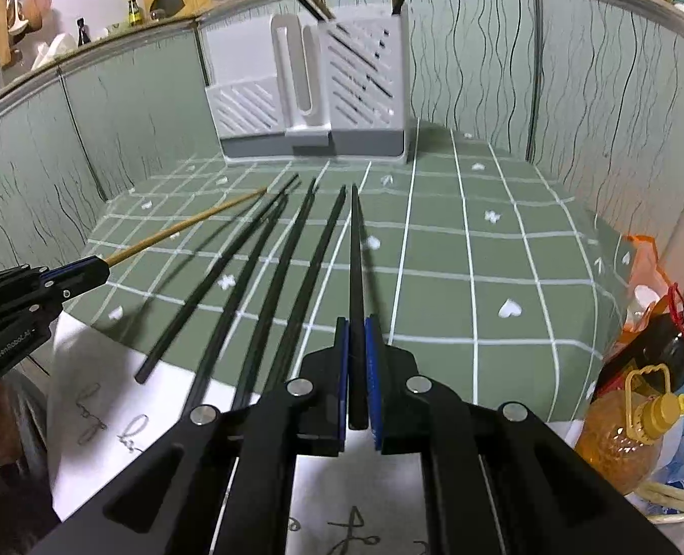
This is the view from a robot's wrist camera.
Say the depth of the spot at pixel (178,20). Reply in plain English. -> Roughly 56.8 cm.
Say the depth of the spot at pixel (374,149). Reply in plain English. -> Roughly 31.5 cm.
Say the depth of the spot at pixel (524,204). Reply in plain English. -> Roughly 24.2 cm.
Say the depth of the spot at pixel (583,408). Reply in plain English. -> Roughly 14.9 cm.
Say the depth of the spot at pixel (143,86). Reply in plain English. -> Roughly 58.9 cm.
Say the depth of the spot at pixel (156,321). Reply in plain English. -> Roughly 19.9 cm.
